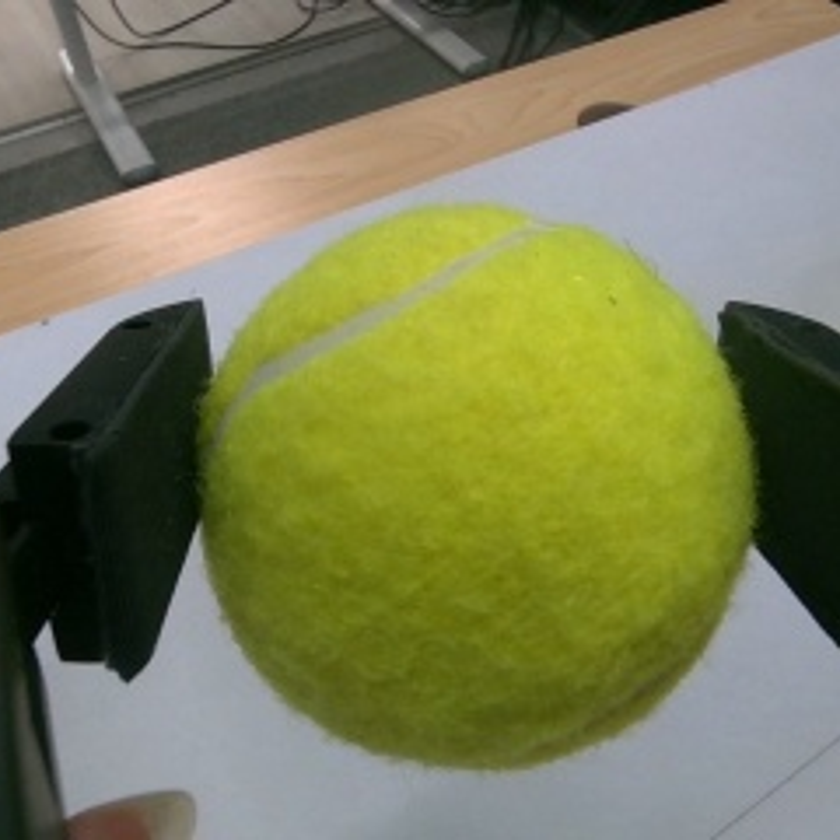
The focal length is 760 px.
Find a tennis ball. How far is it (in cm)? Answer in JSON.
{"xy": [477, 456], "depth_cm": 7.4}
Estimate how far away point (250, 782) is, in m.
0.225
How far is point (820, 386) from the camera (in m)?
0.087
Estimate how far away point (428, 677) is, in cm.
7.9
